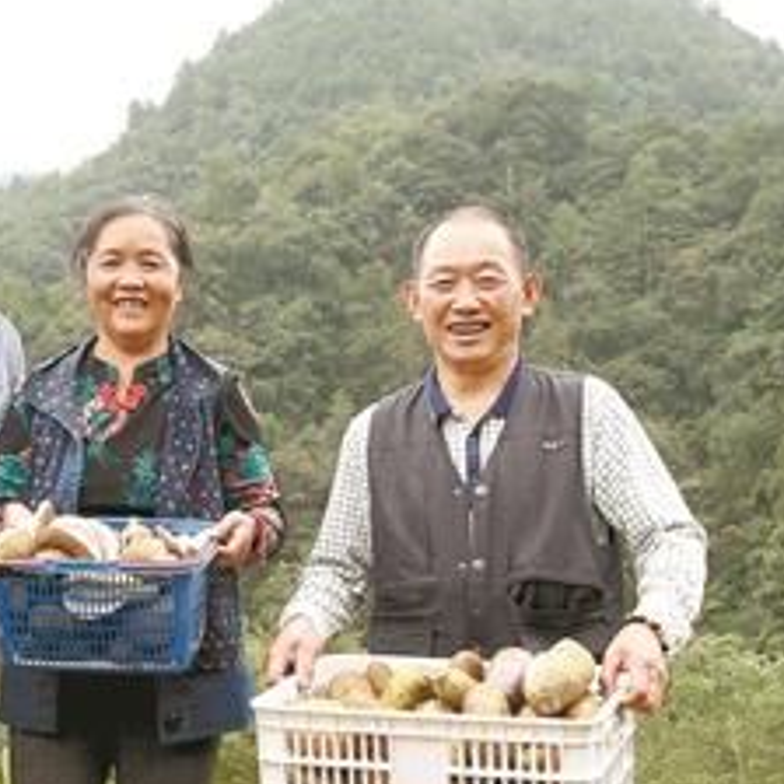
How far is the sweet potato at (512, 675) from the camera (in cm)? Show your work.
Edge pixels: (525, 649), (510, 710)
Real size: about 8.6 cm
Size in pixels = sqrt((525 - 510)^2 + (710 - 649)^2) = 63 px
Focal length: about 1800 px
Depth = focal length * real size / size in pixels = 1800 * 8.6 / 63 = 245.7 cm
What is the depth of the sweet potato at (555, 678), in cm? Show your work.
Edge pixels: (562, 641), (561, 716)
Real size: about 10.0 cm
Size in pixels = sqrt((562 - 561)^2 + (716 - 641)^2) = 75 px
Depth = focal length * real size / size in pixels = 1800 * 10.0 / 75 = 240.0 cm
